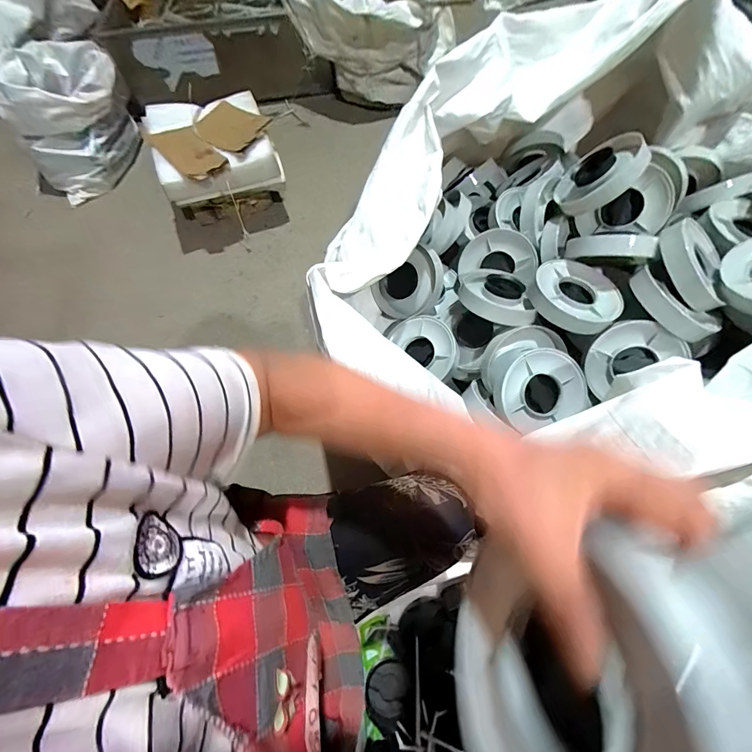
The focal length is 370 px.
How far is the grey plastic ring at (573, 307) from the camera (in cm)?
66.5
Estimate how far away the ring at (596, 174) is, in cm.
69.3
